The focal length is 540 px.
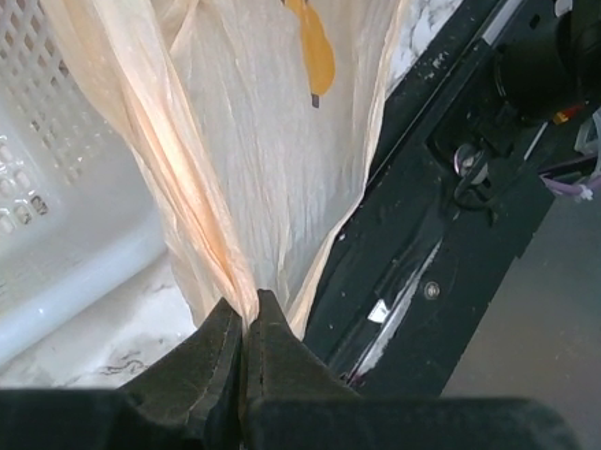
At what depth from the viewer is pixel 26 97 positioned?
0.251 meters

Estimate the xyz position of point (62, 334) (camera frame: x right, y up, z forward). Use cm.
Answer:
(-12.4, -5.7, 27.0)

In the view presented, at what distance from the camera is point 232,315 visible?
0.118m

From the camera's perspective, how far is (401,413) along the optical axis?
32 millimetres

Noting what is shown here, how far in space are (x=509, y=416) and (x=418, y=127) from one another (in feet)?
1.223

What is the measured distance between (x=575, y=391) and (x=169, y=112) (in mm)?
405

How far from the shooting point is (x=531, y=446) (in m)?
0.031

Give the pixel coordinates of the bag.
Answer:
(270, 133)

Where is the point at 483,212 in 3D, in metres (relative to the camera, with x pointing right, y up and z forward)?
(0.134, 0.009, 0.399)

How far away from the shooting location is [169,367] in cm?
8.7

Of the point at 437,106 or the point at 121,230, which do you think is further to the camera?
the point at 437,106

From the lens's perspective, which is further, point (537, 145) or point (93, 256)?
point (537, 145)

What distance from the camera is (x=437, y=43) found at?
0.411 meters

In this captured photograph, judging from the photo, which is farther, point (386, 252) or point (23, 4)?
point (386, 252)

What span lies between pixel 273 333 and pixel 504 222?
0.340m

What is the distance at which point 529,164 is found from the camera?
427 millimetres

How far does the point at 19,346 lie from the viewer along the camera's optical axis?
172mm

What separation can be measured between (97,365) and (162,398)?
8.90 inches
